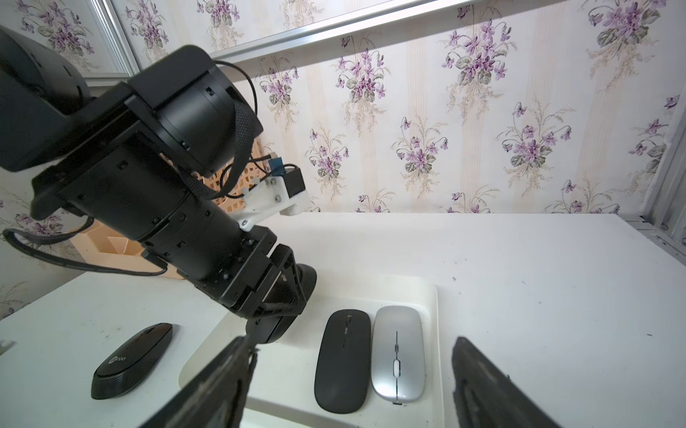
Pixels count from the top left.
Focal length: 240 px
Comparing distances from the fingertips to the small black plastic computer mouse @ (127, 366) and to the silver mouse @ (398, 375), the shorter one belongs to the silver mouse.
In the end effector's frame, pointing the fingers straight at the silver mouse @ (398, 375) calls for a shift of 54 mm right and 162 mm down.
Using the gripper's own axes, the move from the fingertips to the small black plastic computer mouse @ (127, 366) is 269 mm left, 201 mm down and 119 mm forward.
